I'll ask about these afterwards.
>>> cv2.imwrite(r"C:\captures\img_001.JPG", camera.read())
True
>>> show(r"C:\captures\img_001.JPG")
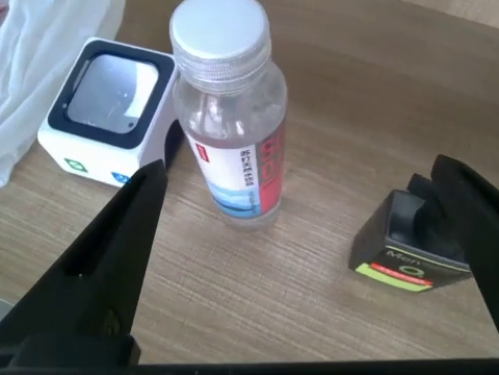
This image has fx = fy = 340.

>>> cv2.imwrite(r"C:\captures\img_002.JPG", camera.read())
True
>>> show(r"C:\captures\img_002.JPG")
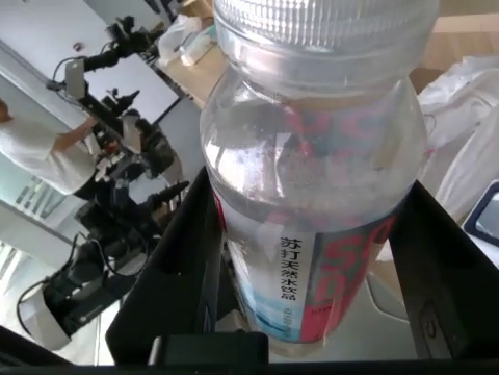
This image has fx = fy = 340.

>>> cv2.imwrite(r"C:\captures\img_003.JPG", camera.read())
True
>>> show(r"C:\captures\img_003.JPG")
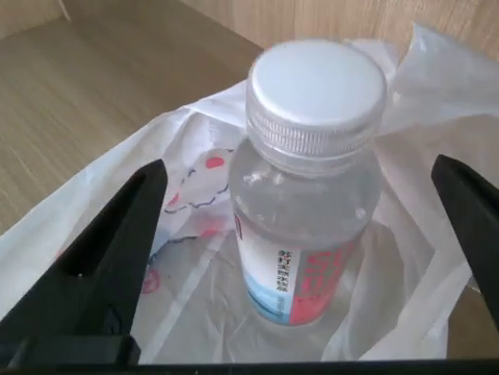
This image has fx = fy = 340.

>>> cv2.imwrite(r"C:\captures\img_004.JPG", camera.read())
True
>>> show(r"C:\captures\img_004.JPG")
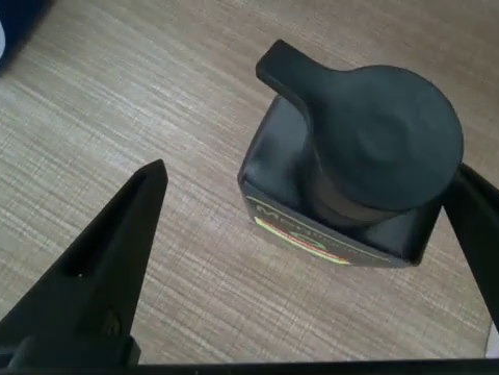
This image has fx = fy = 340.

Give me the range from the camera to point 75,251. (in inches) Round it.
3 in

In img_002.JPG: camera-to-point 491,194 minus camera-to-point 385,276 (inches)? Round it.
-4 in

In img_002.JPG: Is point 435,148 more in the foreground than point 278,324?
no

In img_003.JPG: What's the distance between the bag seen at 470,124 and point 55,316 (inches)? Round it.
6 in

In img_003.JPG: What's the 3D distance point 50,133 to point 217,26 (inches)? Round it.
9 in

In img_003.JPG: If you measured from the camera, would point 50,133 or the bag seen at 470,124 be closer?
the bag seen at 470,124

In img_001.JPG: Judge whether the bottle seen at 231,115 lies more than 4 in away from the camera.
yes

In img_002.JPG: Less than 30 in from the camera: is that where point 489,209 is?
yes

